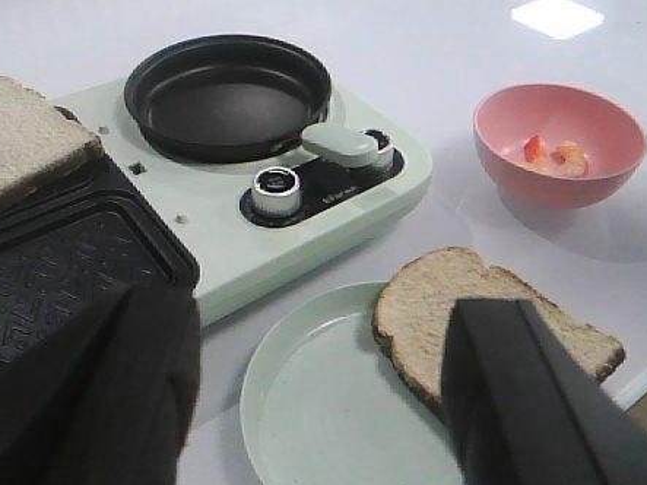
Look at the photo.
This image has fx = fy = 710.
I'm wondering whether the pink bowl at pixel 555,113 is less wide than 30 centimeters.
yes
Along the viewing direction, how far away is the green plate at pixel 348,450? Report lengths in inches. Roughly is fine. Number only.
17
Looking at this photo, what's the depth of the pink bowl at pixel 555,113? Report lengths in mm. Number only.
640
